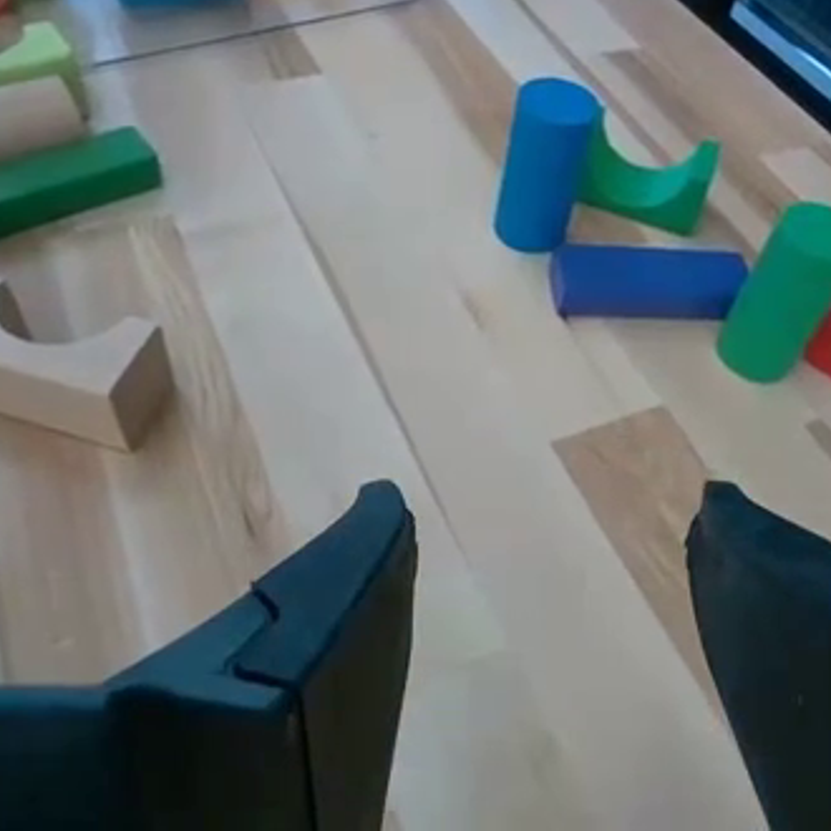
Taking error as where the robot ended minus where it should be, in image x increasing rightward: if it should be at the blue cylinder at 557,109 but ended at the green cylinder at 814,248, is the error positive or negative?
Positive
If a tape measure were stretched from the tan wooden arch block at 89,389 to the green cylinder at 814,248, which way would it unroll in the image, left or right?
Right
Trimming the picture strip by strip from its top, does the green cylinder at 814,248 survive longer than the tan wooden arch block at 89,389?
No
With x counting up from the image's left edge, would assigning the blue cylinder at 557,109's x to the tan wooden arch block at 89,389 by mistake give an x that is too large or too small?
Too large
